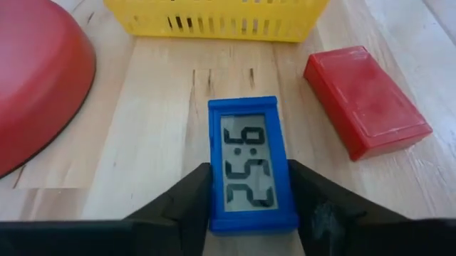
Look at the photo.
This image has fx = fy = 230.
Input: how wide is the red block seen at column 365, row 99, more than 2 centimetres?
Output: yes
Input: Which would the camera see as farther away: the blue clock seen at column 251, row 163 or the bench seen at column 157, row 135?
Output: the bench
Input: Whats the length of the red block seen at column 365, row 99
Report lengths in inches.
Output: 2.3 inches
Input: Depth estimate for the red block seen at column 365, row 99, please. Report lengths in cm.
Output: 10.9 centimetres
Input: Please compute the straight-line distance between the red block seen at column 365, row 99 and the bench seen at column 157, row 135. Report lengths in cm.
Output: 10.4 centimetres
